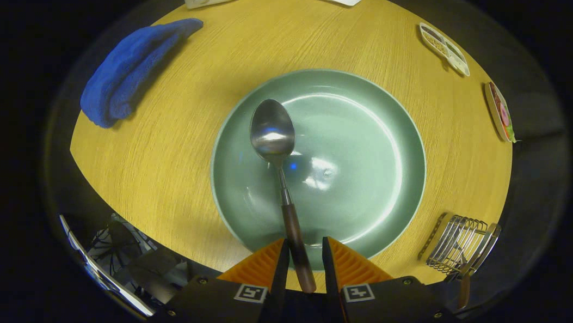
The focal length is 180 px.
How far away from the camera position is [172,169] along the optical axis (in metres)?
0.159

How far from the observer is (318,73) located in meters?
0.136

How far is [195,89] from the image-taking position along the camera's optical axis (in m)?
0.167

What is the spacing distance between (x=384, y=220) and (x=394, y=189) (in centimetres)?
4.1

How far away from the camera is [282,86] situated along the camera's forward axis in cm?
14.1

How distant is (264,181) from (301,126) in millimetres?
66

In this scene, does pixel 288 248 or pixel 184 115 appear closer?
pixel 288 248

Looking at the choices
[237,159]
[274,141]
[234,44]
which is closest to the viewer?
[274,141]

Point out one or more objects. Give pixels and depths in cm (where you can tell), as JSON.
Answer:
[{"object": "white coaster", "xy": [349, 0]}, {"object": "folded blue cloth", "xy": [127, 69]}, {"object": "metal spoon", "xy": [273, 134], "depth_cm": 12.7}, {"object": "round green plate", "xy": [370, 132], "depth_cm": 16.1}, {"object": "wire cutlery holder", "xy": [462, 243]}, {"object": "yellow wooden table", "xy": [185, 148], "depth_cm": 16.2}]

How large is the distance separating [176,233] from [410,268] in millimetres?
332

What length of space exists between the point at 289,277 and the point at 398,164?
0.194 meters

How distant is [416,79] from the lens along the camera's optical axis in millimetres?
183

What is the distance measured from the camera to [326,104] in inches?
6.25

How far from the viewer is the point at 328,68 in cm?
17.5

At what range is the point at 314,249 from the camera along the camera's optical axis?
153 mm

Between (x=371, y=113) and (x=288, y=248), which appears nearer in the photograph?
(x=288, y=248)

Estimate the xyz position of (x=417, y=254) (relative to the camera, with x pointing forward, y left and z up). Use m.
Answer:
(0.171, -0.192, -0.162)

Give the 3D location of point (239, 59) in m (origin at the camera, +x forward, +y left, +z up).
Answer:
(0.171, 0.062, 0.140)
